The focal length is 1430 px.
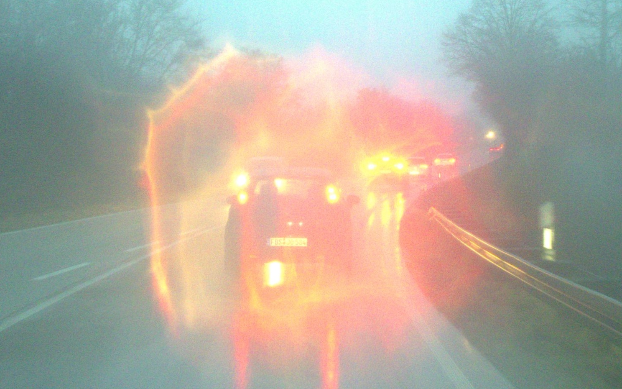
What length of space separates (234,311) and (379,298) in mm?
1763

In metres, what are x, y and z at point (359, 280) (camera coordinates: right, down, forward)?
(0.58, 1.02, 17.18)

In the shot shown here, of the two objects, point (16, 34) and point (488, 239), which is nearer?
point (488, 239)

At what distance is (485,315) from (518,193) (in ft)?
4.02

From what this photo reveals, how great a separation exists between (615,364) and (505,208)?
111 inches

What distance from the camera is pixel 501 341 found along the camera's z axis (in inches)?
485

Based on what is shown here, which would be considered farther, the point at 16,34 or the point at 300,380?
the point at 16,34

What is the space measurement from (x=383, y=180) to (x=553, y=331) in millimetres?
52976

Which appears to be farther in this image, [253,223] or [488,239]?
[253,223]

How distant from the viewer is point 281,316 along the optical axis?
17317 millimetres

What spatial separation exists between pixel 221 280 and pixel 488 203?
4.94 meters

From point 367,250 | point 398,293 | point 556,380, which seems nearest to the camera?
point 556,380

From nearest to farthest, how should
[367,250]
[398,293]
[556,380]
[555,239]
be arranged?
[556,380] < [555,239] < [398,293] < [367,250]

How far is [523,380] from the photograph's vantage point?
33.8 feet

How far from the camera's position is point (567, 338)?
42.4 ft

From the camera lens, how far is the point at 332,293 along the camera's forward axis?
17.3 m

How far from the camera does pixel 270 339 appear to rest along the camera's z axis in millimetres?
17251

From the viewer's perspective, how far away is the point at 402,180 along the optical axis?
214 feet

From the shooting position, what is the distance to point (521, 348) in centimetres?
1175

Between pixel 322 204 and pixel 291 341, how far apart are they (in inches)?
66.5

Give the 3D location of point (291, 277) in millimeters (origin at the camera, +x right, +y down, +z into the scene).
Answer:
(-239, 994, 17279)

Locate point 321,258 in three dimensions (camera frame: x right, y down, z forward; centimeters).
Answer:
(12, 77, 1735)

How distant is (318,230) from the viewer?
1735cm
